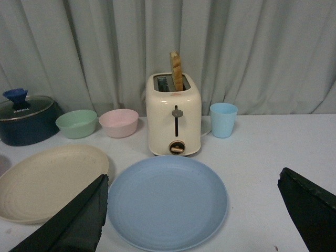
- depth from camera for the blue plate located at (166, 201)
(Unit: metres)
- Roughly 0.406 metres from the viewpoint.
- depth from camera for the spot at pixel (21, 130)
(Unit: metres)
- Roughly 0.569 metres from the viewpoint.
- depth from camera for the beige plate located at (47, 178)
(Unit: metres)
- Roughly 0.473 metres from the viewpoint.
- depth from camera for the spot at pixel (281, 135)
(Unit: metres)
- Roughly 0.607 metres from the viewpoint.
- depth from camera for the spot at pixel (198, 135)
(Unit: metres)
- Roughly 0.511 metres from the viewpoint.
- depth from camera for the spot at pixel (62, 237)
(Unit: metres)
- Roughly 0.068 metres from the viewpoint.
